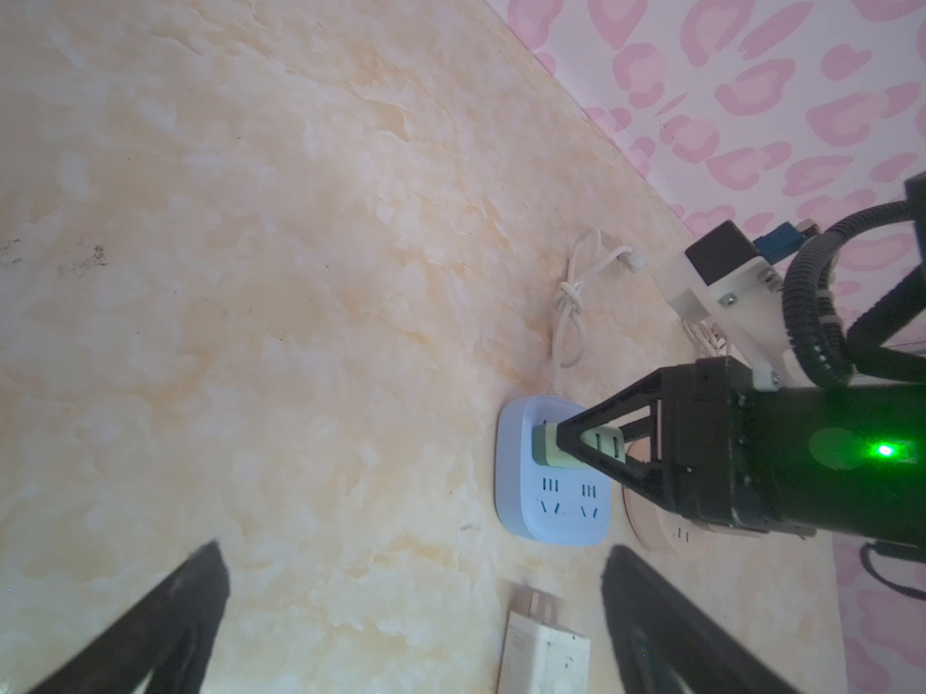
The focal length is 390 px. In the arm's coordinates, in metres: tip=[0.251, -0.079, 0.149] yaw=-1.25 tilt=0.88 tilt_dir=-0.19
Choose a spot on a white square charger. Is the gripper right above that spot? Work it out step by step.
White square charger: at (543, 655)
Going straight down, the gripper lands at: (272, 512)
Offset right in the image ≈ 0.167 m
Offset up in the image ≈ -0.087 m
Image right, in the arm's axes = (cos(yaw), sin(yaw)) = (cos(-1.25), sin(-1.25)) = (0.315, -0.949)
Image up, in the arm's axes = (-sin(yaw), cos(yaw)) = (0.949, 0.315)
Move = offset right * image right + offset up * image up = 0.167 * (0.315, -0.949) + (-0.087) * (0.949, 0.315) = (-0.030, -0.186) m
Target = tip + move = (0.251, -0.079) + (-0.030, -0.186) = (0.221, -0.265) m
Length of the move = sqrt((-0.030)^2 + (-0.186)^2) = 0.188 m
Lined up (within 0.02 m)? 0.188 >= 0.02, so no
